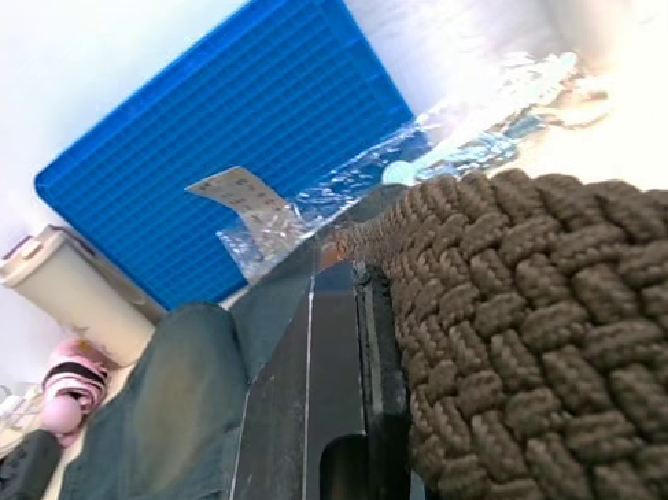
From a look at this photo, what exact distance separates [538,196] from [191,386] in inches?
17.34

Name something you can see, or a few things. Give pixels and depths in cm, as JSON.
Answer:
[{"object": "weave", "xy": [579, 343], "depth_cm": 5.5}]

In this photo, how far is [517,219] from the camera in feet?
0.200

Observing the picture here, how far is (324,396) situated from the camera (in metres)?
0.060

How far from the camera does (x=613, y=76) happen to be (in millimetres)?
500

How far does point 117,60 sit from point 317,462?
1.932 feet

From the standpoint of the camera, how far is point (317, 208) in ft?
1.826

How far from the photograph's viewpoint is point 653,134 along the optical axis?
1.286ft

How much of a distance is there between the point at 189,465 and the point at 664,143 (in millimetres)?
420

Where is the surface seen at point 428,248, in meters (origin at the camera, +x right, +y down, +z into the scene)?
(0.012, 0.000, 0.067)

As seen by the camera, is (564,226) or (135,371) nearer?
(564,226)

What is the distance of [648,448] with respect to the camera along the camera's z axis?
2.03 inches

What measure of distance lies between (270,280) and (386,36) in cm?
27.7

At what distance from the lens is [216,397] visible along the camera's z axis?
1.407 feet

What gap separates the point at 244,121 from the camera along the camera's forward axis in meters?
0.539

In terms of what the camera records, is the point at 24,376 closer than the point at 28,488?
No

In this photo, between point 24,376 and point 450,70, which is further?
point 24,376

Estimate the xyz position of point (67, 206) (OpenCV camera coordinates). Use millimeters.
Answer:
(-288, -47, 591)
